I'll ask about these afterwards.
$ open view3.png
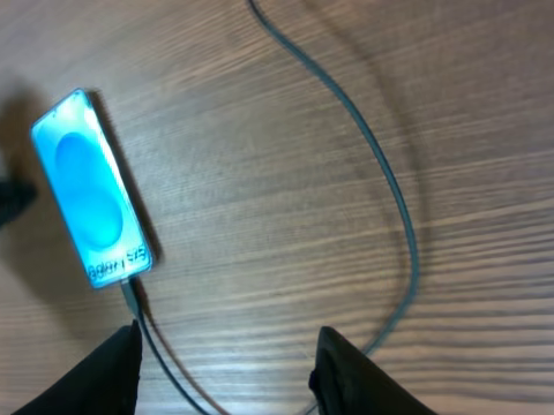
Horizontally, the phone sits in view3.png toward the left.
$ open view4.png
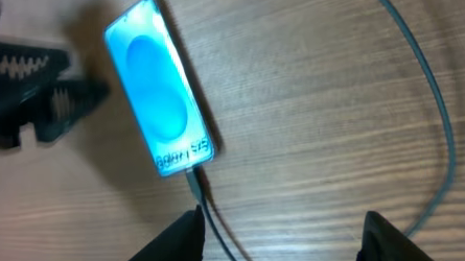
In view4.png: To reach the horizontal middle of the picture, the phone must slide right.
